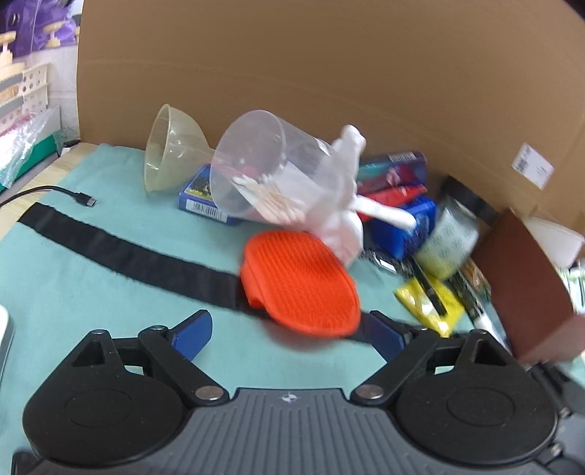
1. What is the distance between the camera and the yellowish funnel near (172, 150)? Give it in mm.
209 millimetres.
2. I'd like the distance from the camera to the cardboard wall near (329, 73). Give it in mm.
217 millimetres.
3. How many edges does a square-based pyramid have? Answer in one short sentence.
A square-based pyramid has eight edges.
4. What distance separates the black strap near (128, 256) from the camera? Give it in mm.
181 millimetres.
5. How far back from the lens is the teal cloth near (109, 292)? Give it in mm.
156 millimetres.
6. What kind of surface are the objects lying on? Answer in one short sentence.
They are lying on a flat surface with a teal covering.
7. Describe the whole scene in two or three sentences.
A cluttered collection of small items sits in front of a large brown panel, including a clear plastic container on its side, a yellowish cone-shaped piece and a curved orange-red object. More packets and containers are crowded together on the right. Black gripper parts reach in from the bottom of the view.
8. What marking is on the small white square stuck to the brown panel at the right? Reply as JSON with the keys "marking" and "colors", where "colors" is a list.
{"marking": "QR-style code", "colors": ["black", "white"]}
